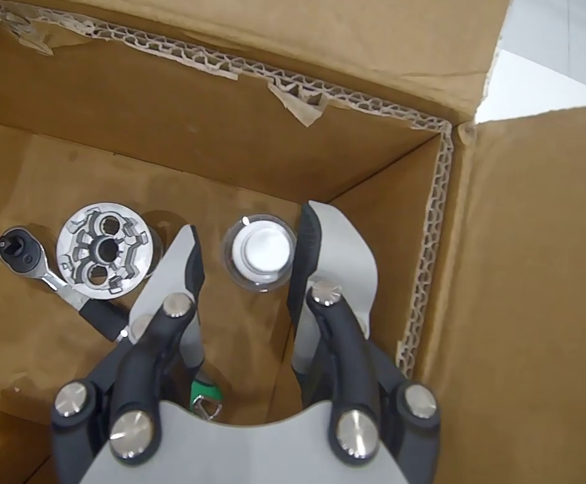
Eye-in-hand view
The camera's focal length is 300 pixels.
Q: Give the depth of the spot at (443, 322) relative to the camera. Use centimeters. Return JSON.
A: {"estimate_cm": 9.2}
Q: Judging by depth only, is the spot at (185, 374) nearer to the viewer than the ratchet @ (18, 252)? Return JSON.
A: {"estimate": true}
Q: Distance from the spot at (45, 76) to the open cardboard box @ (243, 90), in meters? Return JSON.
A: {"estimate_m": 0.100}
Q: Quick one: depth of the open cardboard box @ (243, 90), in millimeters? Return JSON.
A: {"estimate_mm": 99}
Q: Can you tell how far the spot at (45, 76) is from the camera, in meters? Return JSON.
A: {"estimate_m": 0.116}
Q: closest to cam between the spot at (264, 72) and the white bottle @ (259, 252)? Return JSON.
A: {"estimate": "spot at (264, 72)"}
